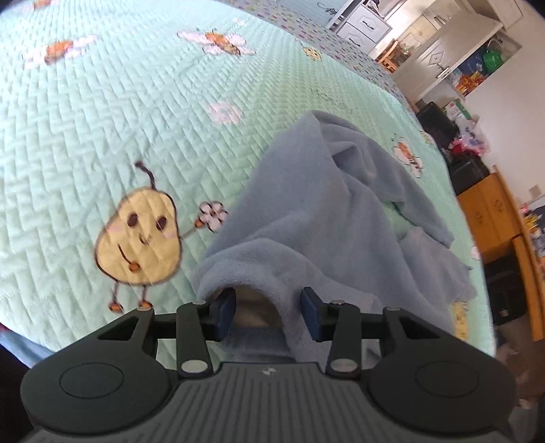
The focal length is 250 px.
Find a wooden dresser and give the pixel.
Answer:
[491, 211]

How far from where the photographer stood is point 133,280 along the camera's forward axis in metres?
0.175

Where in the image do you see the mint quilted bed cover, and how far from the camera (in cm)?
[102, 119], 22.0 cm

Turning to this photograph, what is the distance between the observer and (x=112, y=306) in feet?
0.515

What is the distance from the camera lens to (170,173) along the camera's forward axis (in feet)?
0.774

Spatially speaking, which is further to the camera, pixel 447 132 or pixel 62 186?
pixel 447 132

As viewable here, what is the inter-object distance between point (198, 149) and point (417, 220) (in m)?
0.398

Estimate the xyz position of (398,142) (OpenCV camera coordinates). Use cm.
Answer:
(37.1, -25.3, 62.9)

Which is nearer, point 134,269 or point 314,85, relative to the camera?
point 134,269

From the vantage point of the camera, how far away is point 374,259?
25.1 cm

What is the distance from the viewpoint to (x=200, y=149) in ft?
0.883

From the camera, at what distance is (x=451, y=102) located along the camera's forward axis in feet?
5.445

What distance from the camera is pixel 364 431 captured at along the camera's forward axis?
37 mm

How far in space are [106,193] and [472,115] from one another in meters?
2.685

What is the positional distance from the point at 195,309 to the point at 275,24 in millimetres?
993

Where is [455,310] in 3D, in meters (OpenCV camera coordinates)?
(0.387, 0.164, 0.402)

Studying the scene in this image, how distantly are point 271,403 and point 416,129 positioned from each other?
1.094 m

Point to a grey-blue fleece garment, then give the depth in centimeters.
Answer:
(324, 222), 22.6 centimeters

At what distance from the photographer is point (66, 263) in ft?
0.493

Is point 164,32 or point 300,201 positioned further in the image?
point 164,32
